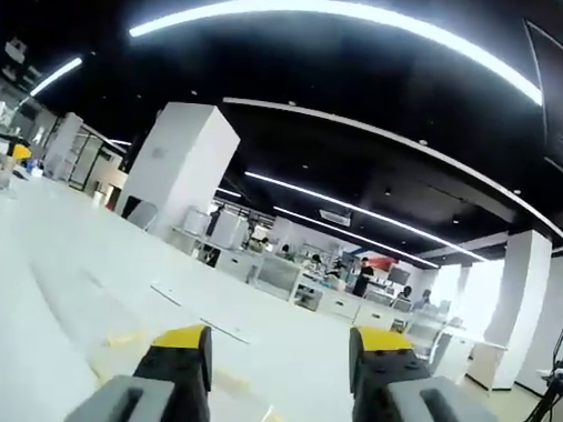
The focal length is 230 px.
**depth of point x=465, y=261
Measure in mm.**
Around 4403 mm.

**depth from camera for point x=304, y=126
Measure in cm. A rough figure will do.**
Around 326 cm.

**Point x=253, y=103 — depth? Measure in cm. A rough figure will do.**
Around 312 cm.

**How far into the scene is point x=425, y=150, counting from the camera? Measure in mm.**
Around 2474 mm.

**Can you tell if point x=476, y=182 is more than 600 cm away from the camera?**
No.

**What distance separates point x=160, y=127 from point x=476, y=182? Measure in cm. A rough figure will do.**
Around 500 cm.

